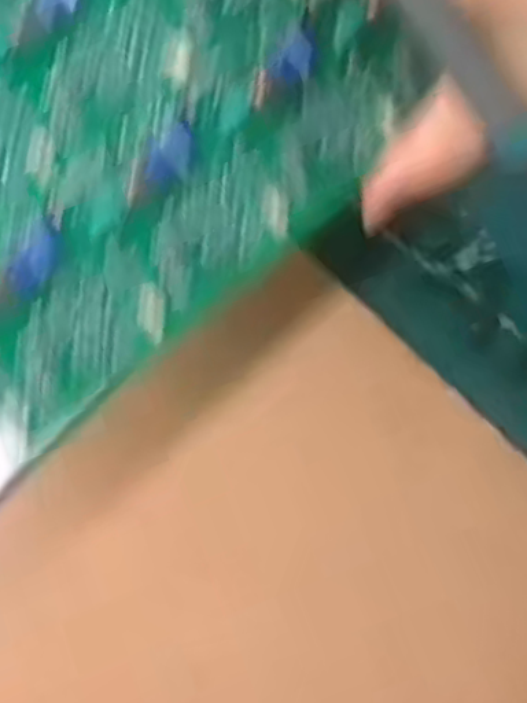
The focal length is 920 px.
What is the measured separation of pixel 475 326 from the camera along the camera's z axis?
0.348 m

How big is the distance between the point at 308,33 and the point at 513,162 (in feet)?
0.218

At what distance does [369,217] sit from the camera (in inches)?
11.11

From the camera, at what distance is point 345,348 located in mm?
333

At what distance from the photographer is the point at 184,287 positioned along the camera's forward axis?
252mm

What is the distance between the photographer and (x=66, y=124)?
23.1cm

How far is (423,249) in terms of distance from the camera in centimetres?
34.9

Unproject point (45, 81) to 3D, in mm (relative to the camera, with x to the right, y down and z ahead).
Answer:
(-56, -69, 226)

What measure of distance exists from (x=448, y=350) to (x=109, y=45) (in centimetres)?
17.4

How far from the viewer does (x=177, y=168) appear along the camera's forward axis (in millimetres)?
240

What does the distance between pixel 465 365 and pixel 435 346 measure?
0.039ft

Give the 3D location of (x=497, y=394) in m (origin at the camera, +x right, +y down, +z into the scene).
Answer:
(0.080, 0.013, 0.346)

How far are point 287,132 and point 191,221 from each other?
0.039m

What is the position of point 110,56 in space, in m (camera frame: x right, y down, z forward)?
(-0.040, -0.078, 0.233)

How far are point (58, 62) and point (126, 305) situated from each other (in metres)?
0.067

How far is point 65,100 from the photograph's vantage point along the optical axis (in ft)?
0.753

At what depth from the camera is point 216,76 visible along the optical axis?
24.6 cm
